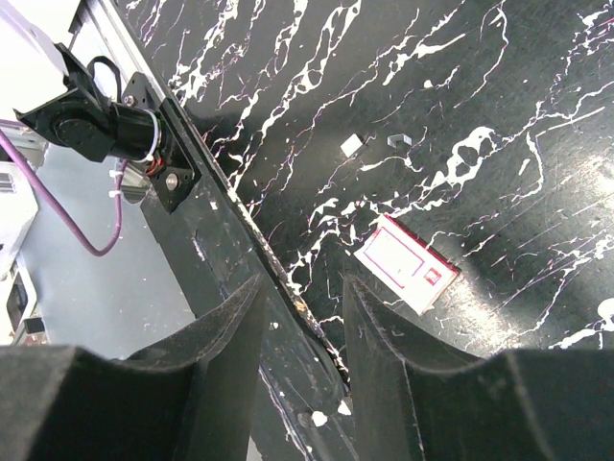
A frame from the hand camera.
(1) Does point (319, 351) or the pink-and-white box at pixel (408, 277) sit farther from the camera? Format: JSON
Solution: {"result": "point (319, 351)"}
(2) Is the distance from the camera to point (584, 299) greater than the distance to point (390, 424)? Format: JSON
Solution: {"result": true}
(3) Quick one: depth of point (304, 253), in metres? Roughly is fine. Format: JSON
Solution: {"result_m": 0.34}
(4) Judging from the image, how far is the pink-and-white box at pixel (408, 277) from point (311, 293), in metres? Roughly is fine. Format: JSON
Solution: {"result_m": 0.10}
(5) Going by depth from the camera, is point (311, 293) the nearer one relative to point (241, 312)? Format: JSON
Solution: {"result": false}
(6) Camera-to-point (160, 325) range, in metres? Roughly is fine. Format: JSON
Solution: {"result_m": 0.47}
